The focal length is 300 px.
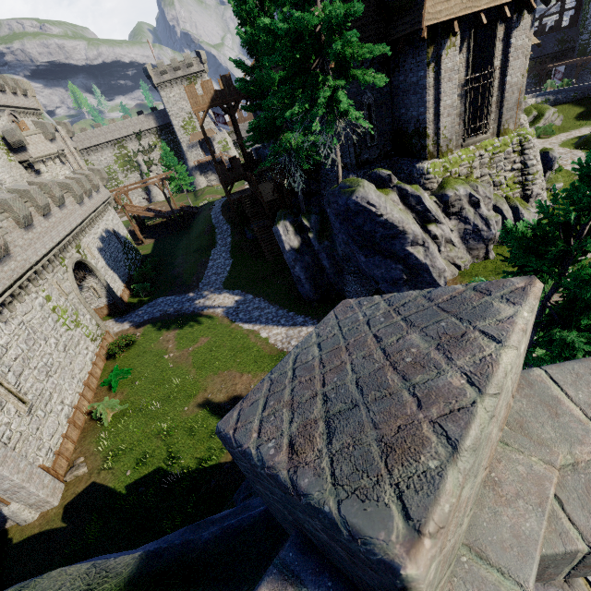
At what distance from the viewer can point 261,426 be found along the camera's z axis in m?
1.47

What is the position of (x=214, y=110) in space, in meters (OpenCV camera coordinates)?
(-9.17, -21.01, 33.53)

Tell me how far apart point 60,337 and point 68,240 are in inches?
365

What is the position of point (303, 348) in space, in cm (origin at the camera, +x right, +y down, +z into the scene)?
(5, 36, 200)

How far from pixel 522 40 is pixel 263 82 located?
1261 cm

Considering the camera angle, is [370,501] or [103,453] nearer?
[370,501]

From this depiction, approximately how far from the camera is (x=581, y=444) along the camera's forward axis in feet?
5.38

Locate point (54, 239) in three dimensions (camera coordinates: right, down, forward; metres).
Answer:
(-17.62, -4.09, 21.64)

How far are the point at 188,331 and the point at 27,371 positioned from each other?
9.68 metres

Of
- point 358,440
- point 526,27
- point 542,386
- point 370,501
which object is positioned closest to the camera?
point 370,501

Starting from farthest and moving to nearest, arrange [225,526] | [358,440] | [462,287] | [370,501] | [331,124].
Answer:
[331,124] → [225,526] → [462,287] → [358,440] → [370,501]

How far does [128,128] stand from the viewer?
60250 millimetres

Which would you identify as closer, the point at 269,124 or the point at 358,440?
the point at 358,440

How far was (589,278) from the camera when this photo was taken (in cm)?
589

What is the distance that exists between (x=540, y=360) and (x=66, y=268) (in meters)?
28.6

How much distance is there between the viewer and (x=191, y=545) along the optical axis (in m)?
3.06

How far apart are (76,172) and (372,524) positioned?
1583 inches

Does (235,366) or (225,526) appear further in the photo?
(235,366)

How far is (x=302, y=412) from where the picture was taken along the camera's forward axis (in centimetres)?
139

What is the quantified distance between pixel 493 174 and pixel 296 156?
11282 mm

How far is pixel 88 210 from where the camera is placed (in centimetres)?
2889

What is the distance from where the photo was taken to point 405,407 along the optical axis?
1.08 metres

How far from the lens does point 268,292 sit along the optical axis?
25094 millimetres
